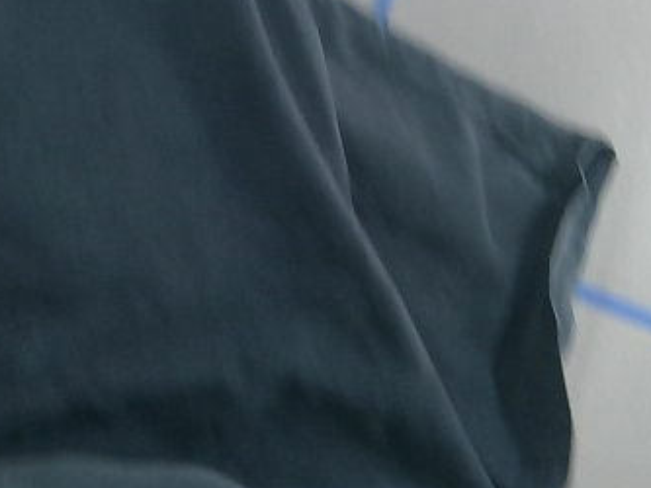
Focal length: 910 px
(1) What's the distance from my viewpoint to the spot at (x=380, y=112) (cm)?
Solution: 39.7 centimetres.
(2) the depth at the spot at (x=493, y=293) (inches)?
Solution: 17.7 inches.
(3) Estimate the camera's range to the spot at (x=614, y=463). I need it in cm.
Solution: 52.8 centimetres.
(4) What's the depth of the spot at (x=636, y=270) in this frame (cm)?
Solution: 52.1 centimetres.
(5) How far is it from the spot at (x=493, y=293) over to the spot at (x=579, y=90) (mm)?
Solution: 119 millimetres.
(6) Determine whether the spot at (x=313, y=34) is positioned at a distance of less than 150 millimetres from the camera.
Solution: No.
